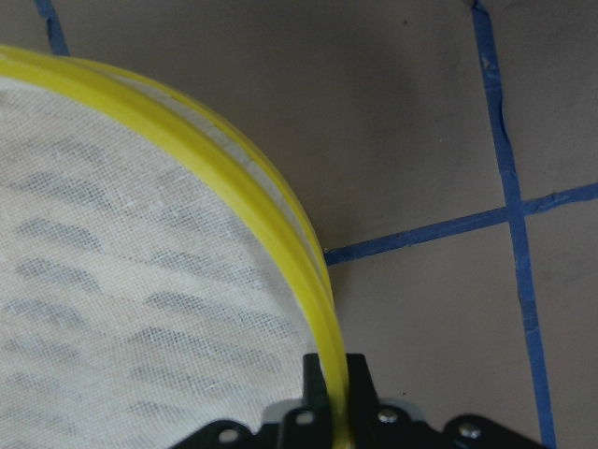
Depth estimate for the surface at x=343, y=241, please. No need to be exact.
Measured from the camera, the surface at x=343, y=241 is 28 cm away.
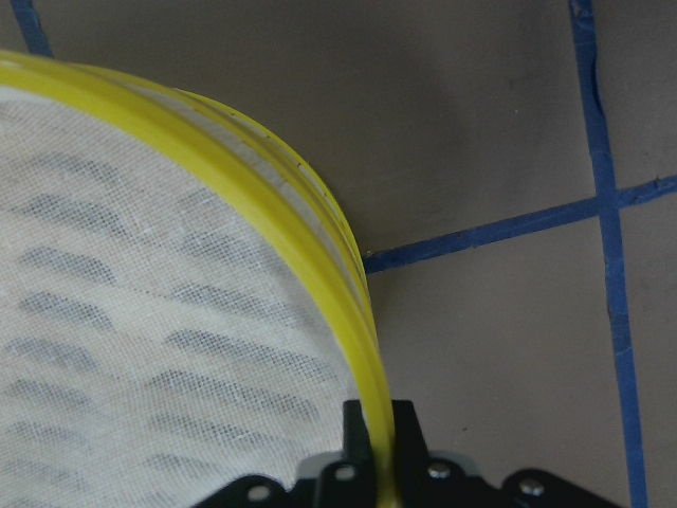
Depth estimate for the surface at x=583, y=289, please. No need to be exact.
Measured from the camera, the surface at x=583, y=289 is 26 cm away.
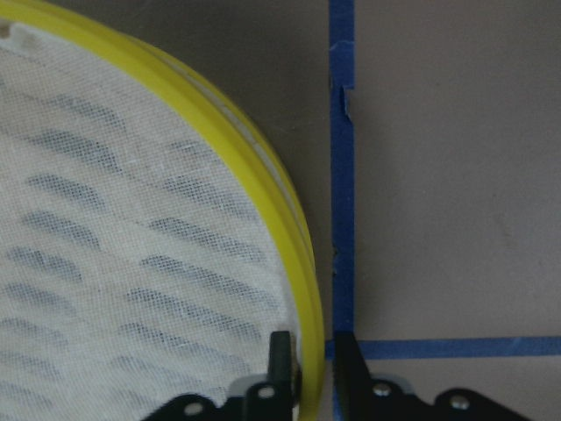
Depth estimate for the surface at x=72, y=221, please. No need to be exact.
Measured from the camera, the surface at x=72, y=221 is 16 cm away.
